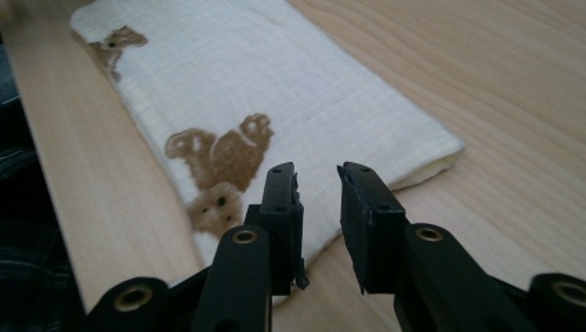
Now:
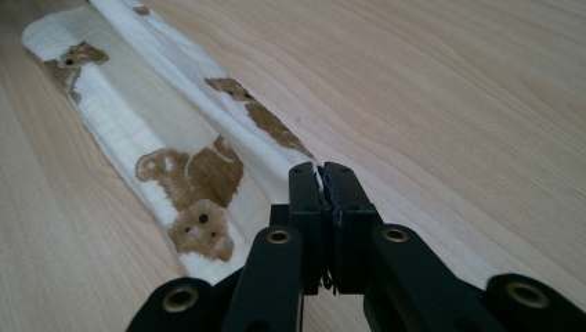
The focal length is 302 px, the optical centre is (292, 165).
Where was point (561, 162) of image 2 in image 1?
out of view
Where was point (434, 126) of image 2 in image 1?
[529, 72]
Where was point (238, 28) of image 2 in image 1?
out of view
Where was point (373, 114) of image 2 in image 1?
[465, 62]
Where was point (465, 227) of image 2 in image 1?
[569, 158]
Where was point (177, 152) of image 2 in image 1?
moved
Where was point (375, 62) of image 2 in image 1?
[462, 18]
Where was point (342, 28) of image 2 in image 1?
out of view
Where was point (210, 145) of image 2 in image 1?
moved
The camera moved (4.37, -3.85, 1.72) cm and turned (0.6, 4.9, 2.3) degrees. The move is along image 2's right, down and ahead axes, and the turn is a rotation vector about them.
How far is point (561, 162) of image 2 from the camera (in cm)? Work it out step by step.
In image 1: out of view, so can't triangulate
Depth ≈ 16.9 cm
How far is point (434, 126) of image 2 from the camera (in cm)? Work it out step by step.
In image 1: (529, 72)
Lens distortion: small
Without the rotation = (529, 72) rotated by (-0.6, -4.9, -2.3) degrees = (486, 72)
Shift in y = 72 − 126 = -54 px
Pixels from centre = 72 − 165 = -93 px
Depth = (focal length × move down − pixels from centre × move ahead) / shift = (302 × (-3.85) − (-93) × 1.72) / (-54) = (-1162.7 − (-159.96)) / (-54) = -1002.74 / (-54) = 18.6 cm
